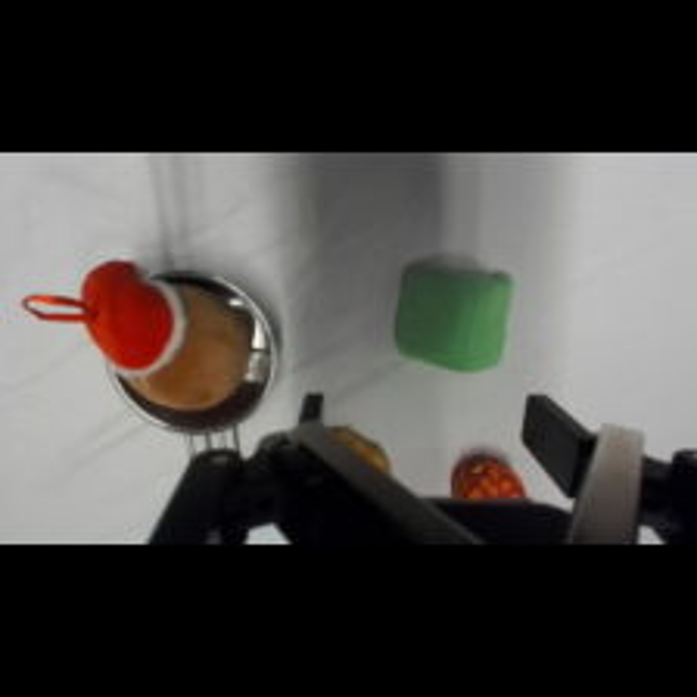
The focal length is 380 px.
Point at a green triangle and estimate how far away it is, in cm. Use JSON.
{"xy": [452, 315], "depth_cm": 30.1}
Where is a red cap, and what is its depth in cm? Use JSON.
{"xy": [129, 312], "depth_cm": 23.0}
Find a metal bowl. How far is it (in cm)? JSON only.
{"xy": [262, 356], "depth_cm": 32.4}
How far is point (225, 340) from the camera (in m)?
0.275
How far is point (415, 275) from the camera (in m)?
0.315
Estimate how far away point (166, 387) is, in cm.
26.2
